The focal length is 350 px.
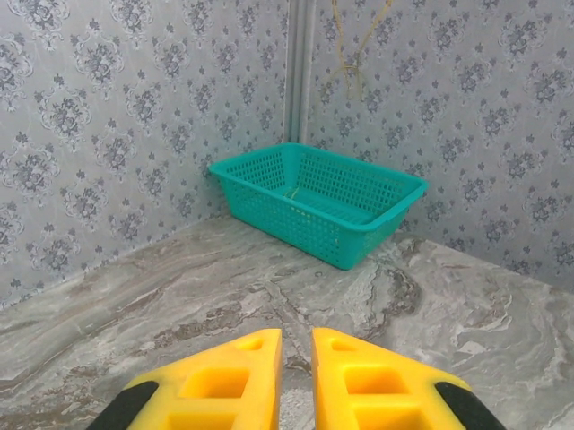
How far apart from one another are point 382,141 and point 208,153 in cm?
36.0

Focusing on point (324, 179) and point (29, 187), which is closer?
point (29, 187)

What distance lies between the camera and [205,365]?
0.232 ft

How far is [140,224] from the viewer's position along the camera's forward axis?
0.612 meters

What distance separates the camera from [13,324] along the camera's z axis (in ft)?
1.432

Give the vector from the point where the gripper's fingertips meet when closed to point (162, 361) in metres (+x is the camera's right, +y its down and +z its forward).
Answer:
(-0.149, 0.133, 0.309)

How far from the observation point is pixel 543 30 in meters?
0.524

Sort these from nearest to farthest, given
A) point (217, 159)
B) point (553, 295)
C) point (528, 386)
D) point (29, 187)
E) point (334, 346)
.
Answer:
point (334, 346)
point (528, 386)
point (29, 187)
point (553, 295)
point (217, 159)

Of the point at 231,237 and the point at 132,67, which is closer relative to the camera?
the point at 132,67

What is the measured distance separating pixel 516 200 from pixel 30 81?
75.9cm

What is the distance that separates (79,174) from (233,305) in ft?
0.958

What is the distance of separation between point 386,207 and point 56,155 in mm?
570

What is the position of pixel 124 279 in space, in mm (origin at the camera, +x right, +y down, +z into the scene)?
(-252, 96, 527)

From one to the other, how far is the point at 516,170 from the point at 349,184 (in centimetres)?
30.7

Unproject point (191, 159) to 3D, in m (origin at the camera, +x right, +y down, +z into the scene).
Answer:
(-0.186, -0.106, 0.656)

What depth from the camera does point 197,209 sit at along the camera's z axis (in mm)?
709

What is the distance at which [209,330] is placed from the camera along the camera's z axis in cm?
44.7

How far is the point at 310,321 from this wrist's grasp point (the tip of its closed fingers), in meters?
0.394

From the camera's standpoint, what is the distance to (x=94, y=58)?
0.472 metres

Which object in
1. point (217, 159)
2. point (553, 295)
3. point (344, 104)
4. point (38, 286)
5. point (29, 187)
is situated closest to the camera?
point (29, 187)

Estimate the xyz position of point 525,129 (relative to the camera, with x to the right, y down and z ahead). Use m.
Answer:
(0.389, -0.144, 0.580)

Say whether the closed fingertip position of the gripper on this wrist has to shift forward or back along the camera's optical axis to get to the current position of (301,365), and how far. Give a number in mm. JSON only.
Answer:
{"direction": "forward", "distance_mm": 316}

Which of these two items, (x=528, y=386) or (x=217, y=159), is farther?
(x=217, y=159)

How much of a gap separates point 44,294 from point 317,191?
1.787ft

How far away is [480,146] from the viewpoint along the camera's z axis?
2.067ft

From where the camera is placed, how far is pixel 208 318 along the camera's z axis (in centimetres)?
46.5

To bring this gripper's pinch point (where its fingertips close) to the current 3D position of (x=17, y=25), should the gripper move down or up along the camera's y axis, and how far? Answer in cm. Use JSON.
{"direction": "up", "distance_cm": 25.3}
